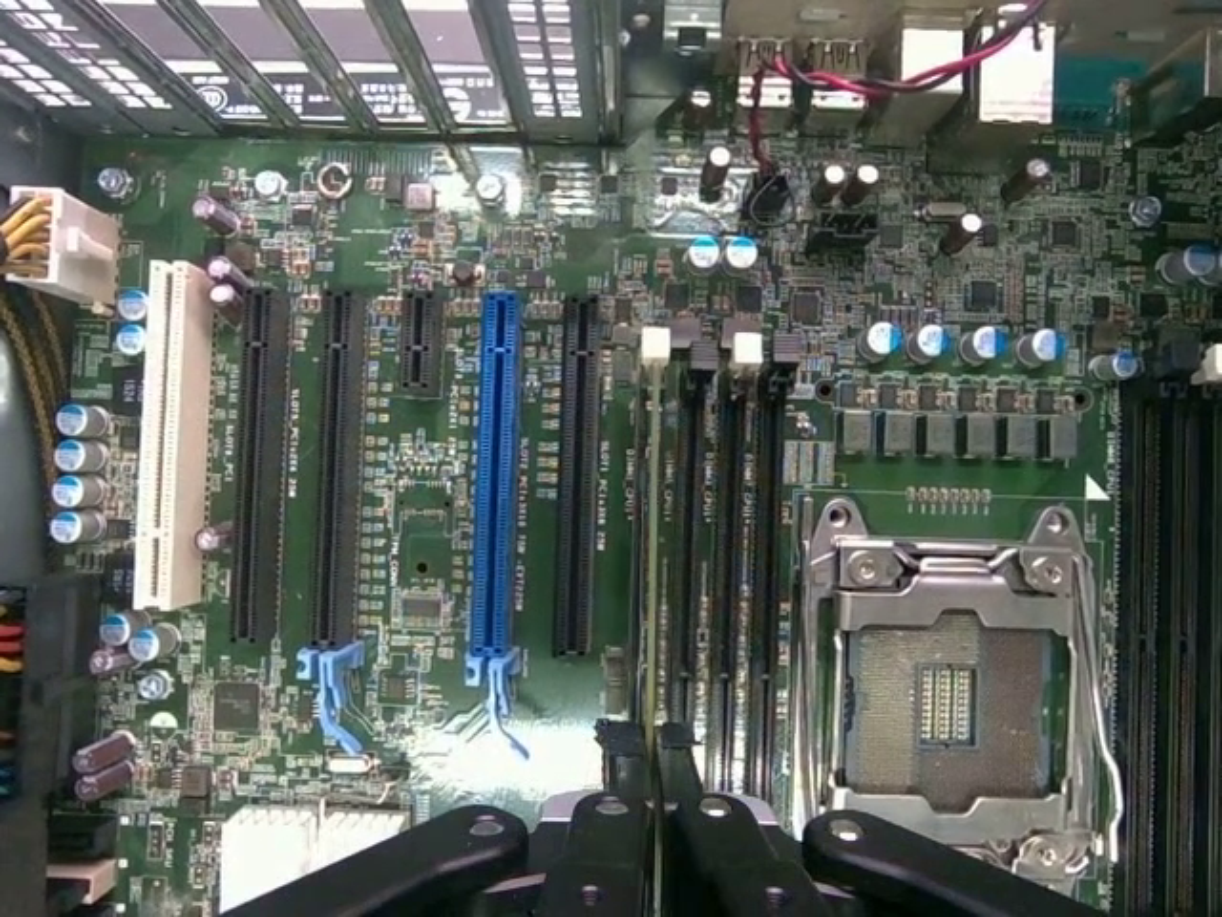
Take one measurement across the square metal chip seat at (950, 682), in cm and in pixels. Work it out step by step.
Real span ≈ 6.6 cm
Endpoints: (838, 690), (1097, 673)
Span in the image = √((1097 − 838)² + (690 − 673)²) = 260 px
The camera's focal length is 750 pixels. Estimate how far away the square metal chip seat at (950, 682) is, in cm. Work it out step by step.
Depth = focal length × real span / span in the image = 750 × 6.6 / 260 = 19.0 cm
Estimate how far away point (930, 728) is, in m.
0.19
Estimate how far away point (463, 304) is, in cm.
19.6
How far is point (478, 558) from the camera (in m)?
0.19
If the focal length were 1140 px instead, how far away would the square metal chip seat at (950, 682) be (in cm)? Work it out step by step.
Depth = focal length × real span / span in the image = 1140 × 6.6 / 260 = 28.9 cm
